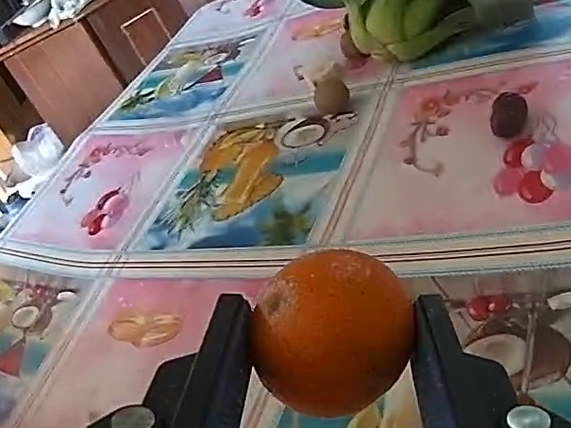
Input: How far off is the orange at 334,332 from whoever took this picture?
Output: That's 10.2 cm.
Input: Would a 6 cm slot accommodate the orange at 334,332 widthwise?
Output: yes
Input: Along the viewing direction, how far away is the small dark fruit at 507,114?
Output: It's about 26.2 cm away.
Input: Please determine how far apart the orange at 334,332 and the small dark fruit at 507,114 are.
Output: It's about 18.7 cm.
